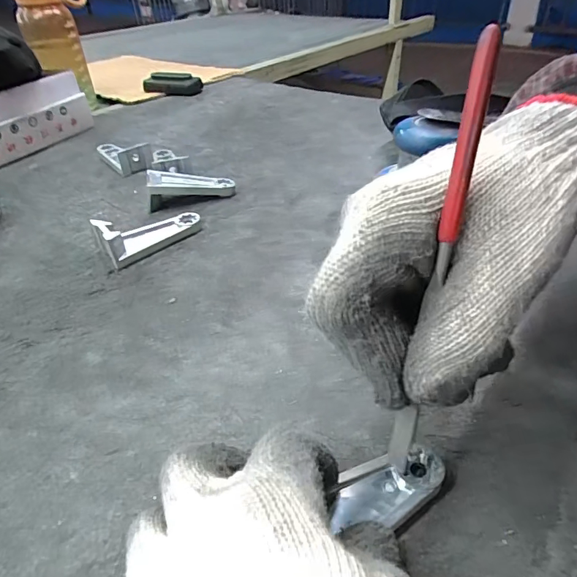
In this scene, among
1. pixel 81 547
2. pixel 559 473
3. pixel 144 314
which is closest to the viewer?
pixel 81 547

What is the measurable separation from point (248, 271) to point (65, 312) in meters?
0.147

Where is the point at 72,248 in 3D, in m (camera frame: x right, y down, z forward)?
(-0.203, -0.037, 0.411)

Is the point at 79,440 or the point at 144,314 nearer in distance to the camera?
the point at 79,440

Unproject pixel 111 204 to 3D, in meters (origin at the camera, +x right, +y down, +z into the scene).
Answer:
(-0.196, -0.093, 0.482)

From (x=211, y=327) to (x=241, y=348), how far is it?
0.032m

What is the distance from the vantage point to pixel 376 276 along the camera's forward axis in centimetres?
15.8

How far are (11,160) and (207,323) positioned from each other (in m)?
0.451

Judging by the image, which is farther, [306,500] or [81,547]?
[81,547]

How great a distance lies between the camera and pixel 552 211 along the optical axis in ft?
0.530

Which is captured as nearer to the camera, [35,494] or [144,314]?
[35,494]

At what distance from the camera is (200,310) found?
0.336m

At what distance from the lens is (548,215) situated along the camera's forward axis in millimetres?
161

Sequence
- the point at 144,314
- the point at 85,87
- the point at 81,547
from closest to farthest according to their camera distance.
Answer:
the point at 81,547, the point at 144,314, the point at 85,87

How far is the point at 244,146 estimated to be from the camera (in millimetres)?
615

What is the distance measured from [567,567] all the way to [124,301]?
0.318 metres

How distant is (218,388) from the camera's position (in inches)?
10.80

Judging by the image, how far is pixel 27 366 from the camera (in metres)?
0.295

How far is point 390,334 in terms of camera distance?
0.167 m

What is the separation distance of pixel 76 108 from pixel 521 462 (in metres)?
0.712

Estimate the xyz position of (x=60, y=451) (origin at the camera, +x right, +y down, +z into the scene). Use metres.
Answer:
(-0.127, 0.090, 0.243)

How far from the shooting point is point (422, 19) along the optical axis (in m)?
1.642

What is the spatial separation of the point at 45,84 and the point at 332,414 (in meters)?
0.623
